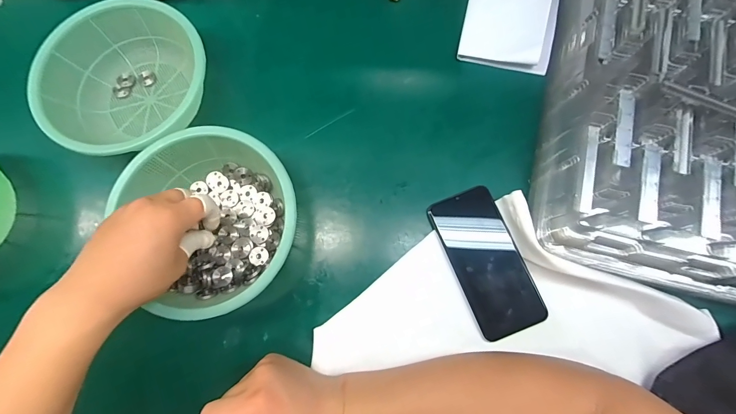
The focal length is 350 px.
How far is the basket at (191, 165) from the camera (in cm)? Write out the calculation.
Edges: (200, 126), (200, 320)
Actual size parallel to the image plane ≈ 20.3 cm
Size in pixels = 320 - 126 = 194 px
Distance from the camera = focal length · actual size / size in pixels = 350 · 20.3 / 194 = 36.6 cm
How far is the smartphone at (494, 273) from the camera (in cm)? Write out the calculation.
Edges: (456, 194), (519, 331)
Actual size parallel to the image plane ≈ 16.0 cm
Size in pixels = √((519 - 456)² + (331 - 194)²) = 151 px
Distance from the camera = focal length · actual size / size in pixels = 350 · 16.0 / 151 = 37.1 cm
